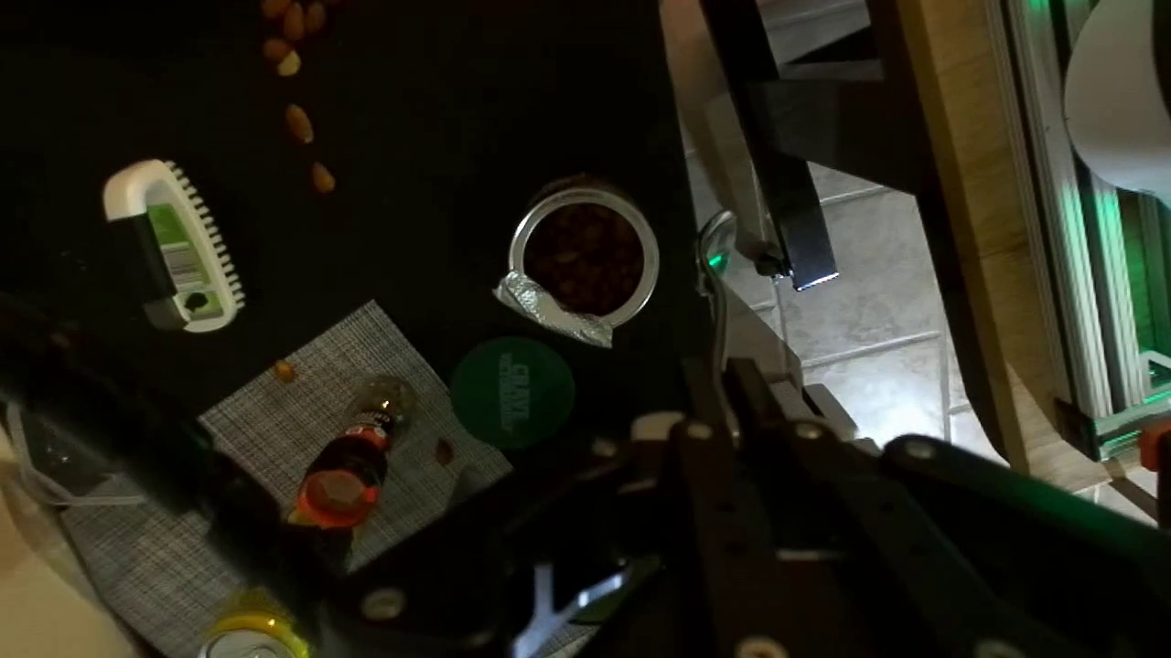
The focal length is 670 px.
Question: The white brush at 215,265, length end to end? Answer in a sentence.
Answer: That's around 4.2 inches.

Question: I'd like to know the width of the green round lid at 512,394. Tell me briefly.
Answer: Roughly 3.5 inches.

